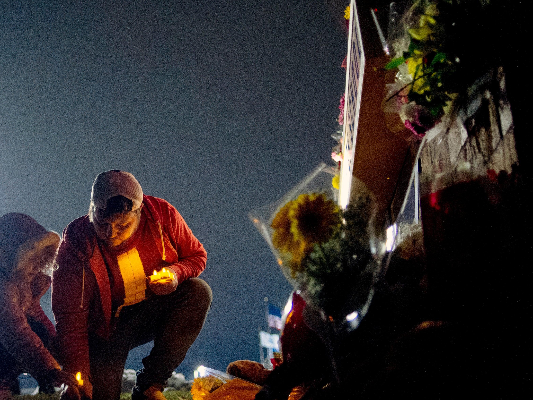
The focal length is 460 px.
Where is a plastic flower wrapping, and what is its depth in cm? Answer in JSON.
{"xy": [326, 250], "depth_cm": 110.1}
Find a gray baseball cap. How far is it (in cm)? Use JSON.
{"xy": [116, 188], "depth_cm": 198.8}
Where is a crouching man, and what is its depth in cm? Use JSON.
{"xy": [126, 291], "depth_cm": 220.9}
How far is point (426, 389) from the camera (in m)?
1.040
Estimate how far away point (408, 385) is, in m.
1.051
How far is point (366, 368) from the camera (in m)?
1.127
